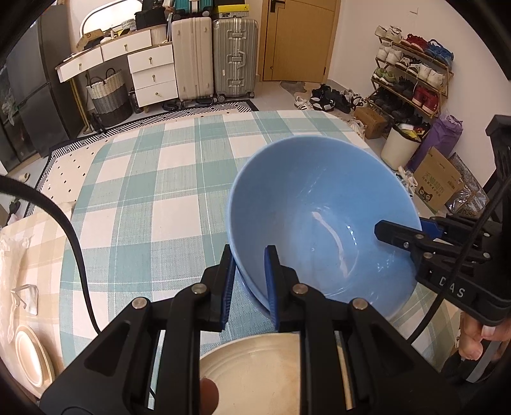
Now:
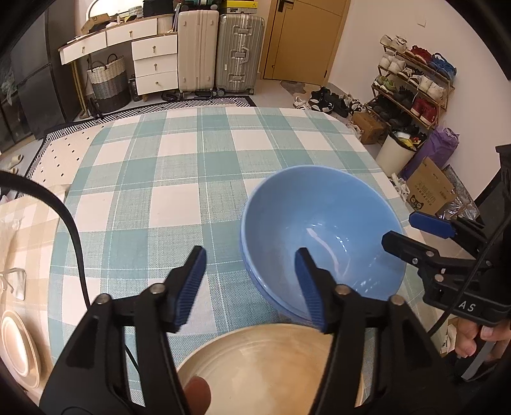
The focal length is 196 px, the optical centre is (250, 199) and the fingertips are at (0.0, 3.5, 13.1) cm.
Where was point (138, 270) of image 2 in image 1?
[143, 283]
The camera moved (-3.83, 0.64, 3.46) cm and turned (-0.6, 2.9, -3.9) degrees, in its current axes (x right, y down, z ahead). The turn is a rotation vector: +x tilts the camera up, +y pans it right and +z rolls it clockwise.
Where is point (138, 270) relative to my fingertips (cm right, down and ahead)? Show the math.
Same point in image 1: (143, 283)
Lens distortion: too large to triangulate
Estimated depth ≈ 24.9 cm
Right of the camera ≈ -17.0 cm
Down from the camera ≈ 10.9 cm
From the fingertips = (right, down, depth) - fingertips = (-17.0, 10.9, 24.9) - (0.0, 3.5, 13.1) = (-17.0, 7.4, 11.8) cm
Between the fingers? no
